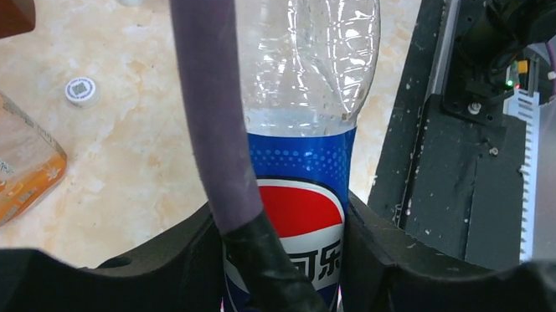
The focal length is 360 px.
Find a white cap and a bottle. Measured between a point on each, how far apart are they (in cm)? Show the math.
White cap: at (80, 89), depth ≈ 35.6 cm
Bottle: at (307, 9), depth ≈ 9.7 cm
Gap across the image ≈ 20.8 cm
Depth gap = 35.6 − 9.7 = 25.9 cm
Straight-line distance = √(gap across the image² + depth gap²) = √(20.8² + 25.9²) = 33.2 cm
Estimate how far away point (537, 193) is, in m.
0.379
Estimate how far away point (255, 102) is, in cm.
10.5
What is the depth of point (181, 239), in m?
0.090
